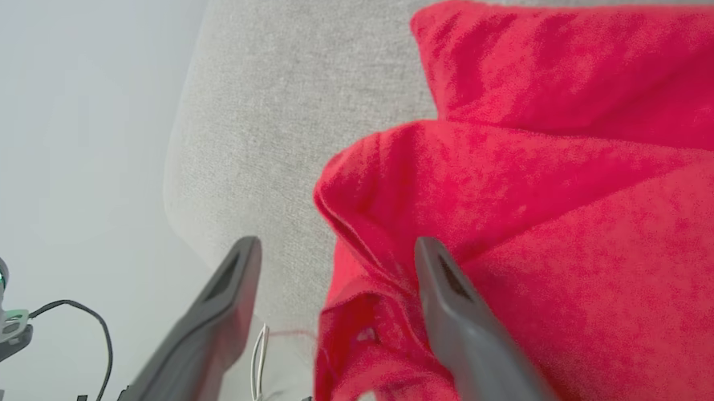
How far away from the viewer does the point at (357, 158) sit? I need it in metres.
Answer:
0.131 metres
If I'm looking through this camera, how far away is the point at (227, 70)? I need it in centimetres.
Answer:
34.0 centimetres
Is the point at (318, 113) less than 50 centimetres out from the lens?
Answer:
yep
